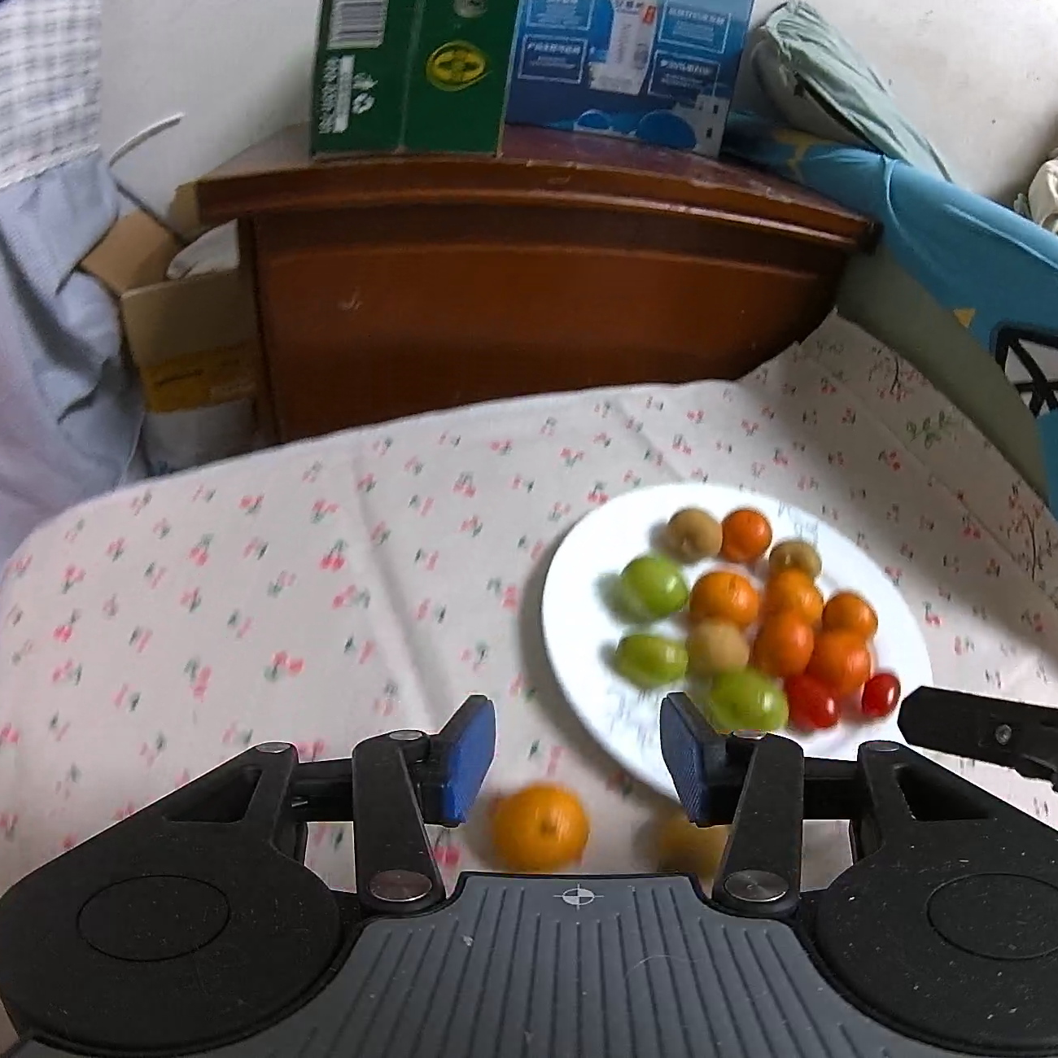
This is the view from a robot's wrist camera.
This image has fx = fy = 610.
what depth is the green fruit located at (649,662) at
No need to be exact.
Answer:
10in
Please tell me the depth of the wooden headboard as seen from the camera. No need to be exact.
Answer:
15in
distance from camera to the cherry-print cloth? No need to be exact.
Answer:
11in
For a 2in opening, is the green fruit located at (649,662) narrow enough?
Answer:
yep
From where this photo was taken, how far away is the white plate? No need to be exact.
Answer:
11in
